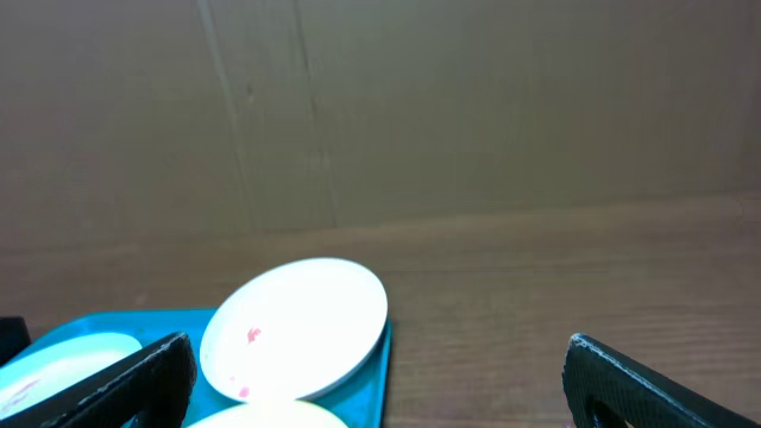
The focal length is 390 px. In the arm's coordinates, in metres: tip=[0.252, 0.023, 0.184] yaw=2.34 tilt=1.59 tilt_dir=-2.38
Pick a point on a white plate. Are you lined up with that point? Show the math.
White plate: pixel (297, 323)
Where the gripper would land, going straight down: below the image
Offset right in the image: about -0.114 m
Offset up in the image: about 0.257 m
Image right, in the arm's axes = (cos(yaw), sin(yaw)) = (cos(2.34), sin(2.34)) = (-0.696, 0.718)
Image up, in the arm's axes = (-sin(yaw), cos(yaw)) = (-0.718, -0.696)
Move = offset right * image right + offset up * image up = -0.114 * (-0.696, 0.718) + 0.257 * (-0.718, -0.696) = (-0.105, -0.261) m
Goal = tip + move = (0.252, 0.023) + (-0.105, -0.261) = (0.147, -0.238) m
Length of the move = sqrt((-0.105)^2 + (-0.261)^2) = 0.281 m
Lined up (within 0.02 m)? 0.281 >= 0.02, so no
